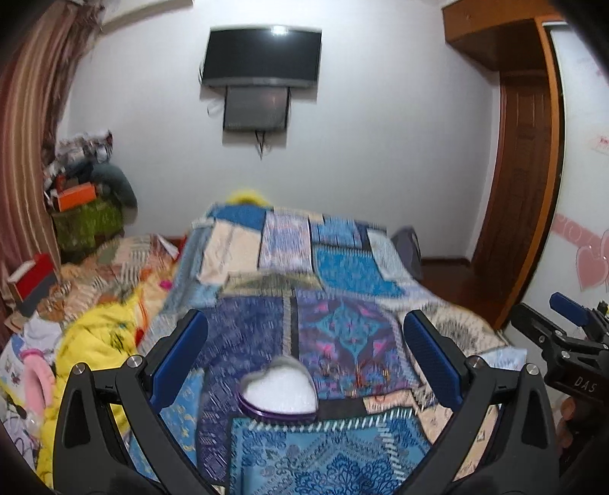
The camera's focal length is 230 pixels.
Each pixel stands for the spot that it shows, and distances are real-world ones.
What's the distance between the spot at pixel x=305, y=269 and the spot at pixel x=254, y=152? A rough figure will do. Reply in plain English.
The Euclidean distance from the spot at pixel x=305, y=269 to the spot at pixel x=254, y=152 measures 102 centimeters.
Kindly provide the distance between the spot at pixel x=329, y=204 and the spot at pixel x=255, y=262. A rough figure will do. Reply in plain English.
distance from the spot at pixel x=329, y=204 to the spot at pixel x=255, y=262 is roughly 103 centimeters
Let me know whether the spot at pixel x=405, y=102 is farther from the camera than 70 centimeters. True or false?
true
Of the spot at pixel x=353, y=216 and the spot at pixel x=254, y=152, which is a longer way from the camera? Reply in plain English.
In terms of distance to the camera, between the spot at pixel x=353, y=216 and the spot at pixel x=254, y=152 the larger belongs to the spot at pixel x=353, y=216.
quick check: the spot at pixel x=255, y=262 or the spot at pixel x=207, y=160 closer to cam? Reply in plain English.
Measured from the camera, the closer of the spot at pixel x=255, y=262 and the spot at pixel x=207, y=160 is the spot at pixel x=255, y=262.
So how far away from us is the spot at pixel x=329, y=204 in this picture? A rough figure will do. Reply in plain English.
The spot at pixel x=329, y=204 is at a depth of 161 centimeters.
